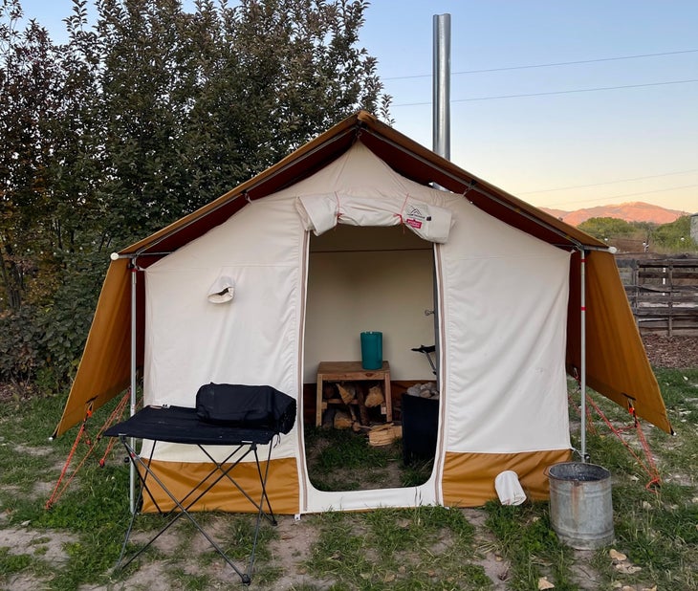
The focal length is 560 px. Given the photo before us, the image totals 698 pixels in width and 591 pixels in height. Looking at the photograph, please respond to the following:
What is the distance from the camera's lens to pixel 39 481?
12.6ft

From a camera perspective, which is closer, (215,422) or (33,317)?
(215,422)

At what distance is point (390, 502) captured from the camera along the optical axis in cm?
324

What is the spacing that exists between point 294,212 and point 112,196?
2796mm

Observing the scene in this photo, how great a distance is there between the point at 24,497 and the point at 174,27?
14.7 feet

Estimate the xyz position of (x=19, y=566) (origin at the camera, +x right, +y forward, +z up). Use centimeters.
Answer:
(-158, 270, -130)

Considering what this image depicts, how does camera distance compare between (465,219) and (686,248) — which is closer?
(465,219)

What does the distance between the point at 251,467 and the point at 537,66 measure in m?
11.1

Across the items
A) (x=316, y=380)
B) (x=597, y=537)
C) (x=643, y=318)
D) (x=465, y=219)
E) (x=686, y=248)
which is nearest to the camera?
(x=597, y=537)

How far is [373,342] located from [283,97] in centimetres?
258

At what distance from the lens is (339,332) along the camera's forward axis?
518 cm

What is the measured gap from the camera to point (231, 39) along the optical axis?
557cm

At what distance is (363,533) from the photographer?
3.01 meters

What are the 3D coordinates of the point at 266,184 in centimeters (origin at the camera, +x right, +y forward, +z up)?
(-47, 321, 63)

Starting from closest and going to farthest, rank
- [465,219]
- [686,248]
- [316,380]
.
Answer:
[465,219], [316,380], [686,248]

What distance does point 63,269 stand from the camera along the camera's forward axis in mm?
5723

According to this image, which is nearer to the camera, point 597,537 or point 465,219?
point 597,537

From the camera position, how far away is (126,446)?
275 centimetres

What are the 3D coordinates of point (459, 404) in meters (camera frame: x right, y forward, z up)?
(0.64, 3.26, -0.63)

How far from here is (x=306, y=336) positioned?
5.08m

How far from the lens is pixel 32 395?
574cm

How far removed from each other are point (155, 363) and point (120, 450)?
1478 millimetres

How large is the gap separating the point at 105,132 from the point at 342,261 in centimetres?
259
